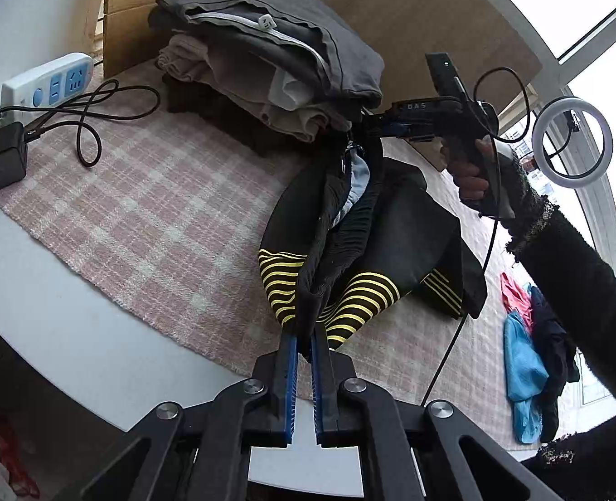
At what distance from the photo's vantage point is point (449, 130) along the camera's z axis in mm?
278

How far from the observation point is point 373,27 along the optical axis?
412 millimetres

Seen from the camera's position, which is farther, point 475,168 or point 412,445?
point 475,168

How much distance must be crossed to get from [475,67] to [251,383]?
2.140 feet

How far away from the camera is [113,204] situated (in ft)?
0.602

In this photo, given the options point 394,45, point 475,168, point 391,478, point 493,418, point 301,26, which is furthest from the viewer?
point 394,45

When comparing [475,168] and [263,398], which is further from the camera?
[475,168]

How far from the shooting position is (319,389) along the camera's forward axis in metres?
0.079

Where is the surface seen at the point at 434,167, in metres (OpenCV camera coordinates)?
(0.297, -0.194, 0.583)

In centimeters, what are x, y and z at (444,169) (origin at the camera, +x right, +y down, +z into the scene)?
(34.5, -20.5, 62.1)

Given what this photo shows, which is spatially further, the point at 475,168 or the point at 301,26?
the point at 475,168

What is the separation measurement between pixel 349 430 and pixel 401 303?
0.265 m

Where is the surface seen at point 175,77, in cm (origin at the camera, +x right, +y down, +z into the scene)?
(-15.2, -20.0, 24.8)

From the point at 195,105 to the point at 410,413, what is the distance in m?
0.333

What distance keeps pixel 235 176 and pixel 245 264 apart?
0.311 ft

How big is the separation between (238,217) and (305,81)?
153mm

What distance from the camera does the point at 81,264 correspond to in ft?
0.498

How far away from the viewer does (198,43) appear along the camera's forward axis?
0.701 ft

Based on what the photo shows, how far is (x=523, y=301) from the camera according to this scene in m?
0.548

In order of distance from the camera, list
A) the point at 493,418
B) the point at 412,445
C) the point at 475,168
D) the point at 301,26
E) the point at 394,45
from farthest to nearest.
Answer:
the point at 394,45
the point at 493,418
the point at 475,168
the point at 301,26
the point at 412,445

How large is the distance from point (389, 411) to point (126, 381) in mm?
164

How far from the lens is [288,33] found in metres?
0.225

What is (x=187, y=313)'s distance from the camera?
7.20 inches
